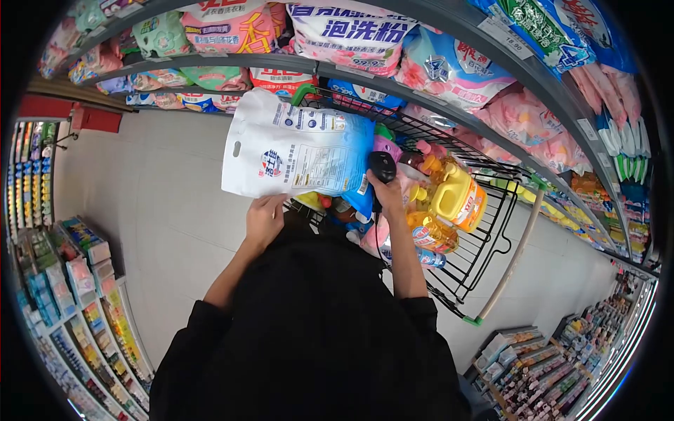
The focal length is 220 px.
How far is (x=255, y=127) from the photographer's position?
0.470m

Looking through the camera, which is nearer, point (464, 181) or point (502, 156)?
point (464, 181)

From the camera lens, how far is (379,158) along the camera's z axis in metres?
0.516

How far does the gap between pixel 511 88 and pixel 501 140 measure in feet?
0.892

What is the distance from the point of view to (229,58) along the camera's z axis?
0.464 metres

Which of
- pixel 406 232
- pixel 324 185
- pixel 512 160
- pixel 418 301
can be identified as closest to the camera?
pixel 418 301

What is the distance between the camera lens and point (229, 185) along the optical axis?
0.477 metres

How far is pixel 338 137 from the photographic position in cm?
52.7

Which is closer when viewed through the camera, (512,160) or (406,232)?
(406,232)

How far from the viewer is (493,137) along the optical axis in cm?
58.2

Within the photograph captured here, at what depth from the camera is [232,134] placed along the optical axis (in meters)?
0.451

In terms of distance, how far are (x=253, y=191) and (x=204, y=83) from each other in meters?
0.606

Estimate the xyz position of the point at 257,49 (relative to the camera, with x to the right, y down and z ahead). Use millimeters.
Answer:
(-198, -386, 399)

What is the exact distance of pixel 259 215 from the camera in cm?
42.0

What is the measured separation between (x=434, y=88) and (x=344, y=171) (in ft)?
0.997

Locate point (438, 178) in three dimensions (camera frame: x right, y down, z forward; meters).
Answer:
(0.312, -0.089, 0.621)

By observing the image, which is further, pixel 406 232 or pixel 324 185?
pixel 324 185

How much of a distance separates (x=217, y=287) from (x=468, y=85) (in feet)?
2.275

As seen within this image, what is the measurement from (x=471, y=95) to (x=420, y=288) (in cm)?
46.5

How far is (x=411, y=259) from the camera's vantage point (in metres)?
0.426

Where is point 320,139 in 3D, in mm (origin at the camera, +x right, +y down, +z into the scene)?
(-46, -171, 534)

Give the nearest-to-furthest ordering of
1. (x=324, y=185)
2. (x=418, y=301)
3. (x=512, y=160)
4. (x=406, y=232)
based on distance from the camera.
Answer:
(x=418, y=301) < (x=406, y=232) < (x=324, y=185) < (x=512, y=160)

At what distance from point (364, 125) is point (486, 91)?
35.7 cm
